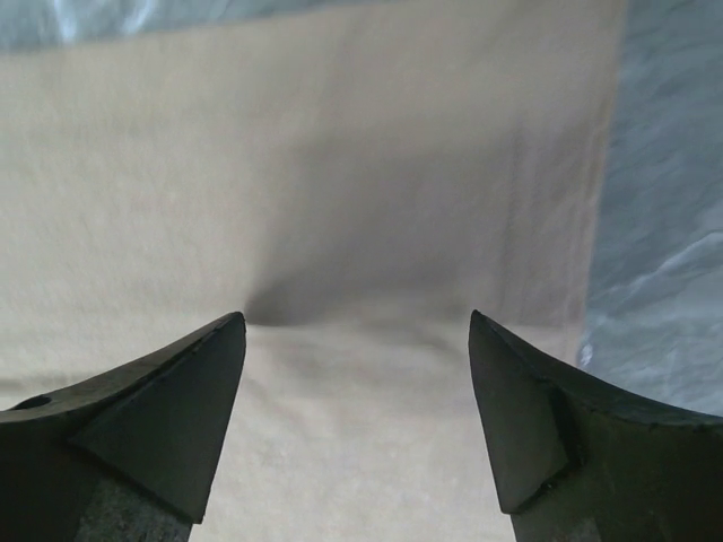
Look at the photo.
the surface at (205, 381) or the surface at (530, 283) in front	The surface at (205, 381)
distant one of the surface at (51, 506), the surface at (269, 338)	The surface at (269, 338)
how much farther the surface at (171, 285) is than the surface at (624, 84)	3.4 centimetres
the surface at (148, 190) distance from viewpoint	14.1 centimetres
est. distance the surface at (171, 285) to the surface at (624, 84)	15.5 centimetres
